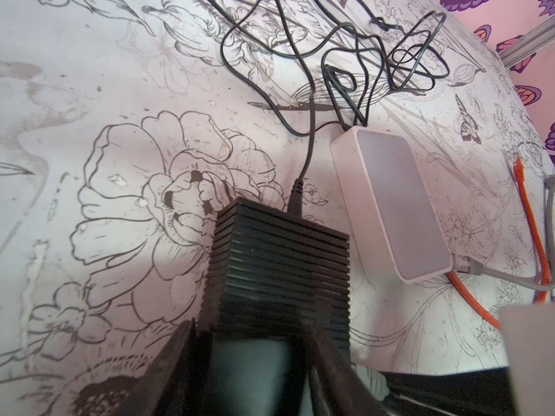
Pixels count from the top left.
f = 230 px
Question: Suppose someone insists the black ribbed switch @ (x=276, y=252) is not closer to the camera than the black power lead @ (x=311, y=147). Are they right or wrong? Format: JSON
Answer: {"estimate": "wrong"}

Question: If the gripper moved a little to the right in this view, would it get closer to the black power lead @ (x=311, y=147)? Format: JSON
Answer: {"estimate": "yes"}

